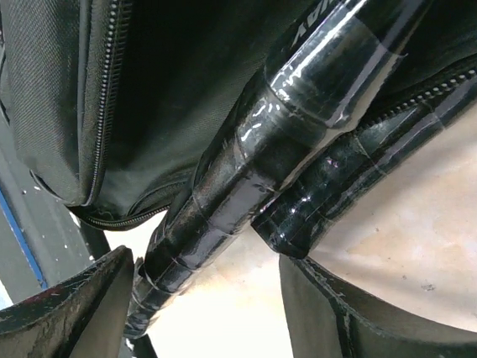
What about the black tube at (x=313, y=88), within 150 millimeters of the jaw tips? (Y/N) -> Y.
